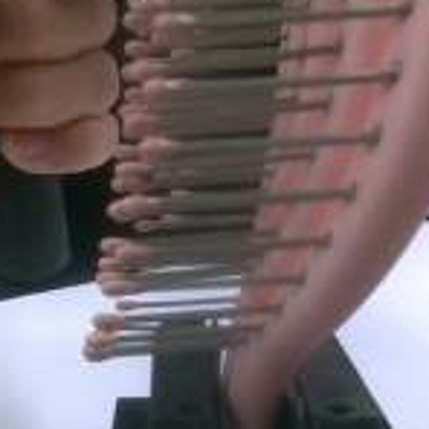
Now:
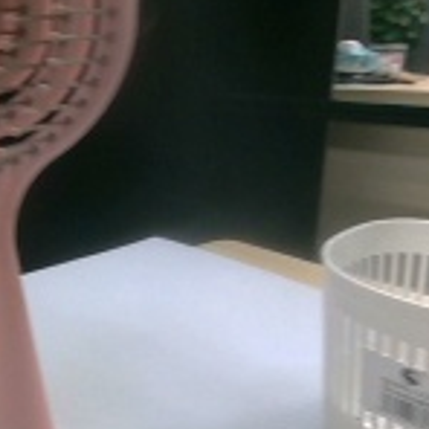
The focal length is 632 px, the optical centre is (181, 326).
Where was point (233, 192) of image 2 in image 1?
out of view
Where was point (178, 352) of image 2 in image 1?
[420, 351]
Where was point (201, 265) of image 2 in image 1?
out of view
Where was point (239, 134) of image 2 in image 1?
out of view
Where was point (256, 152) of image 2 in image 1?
out of view
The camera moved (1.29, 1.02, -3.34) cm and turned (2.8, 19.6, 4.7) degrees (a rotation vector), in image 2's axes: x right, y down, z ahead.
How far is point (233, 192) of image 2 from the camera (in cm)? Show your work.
Match in image 1: out of view, so can't triangulate
Depth ≈ 143.5 cm
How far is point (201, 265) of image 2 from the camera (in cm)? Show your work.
Match in image 1: out of view, so can't triangulate
Depth ≈ 60.1 cm
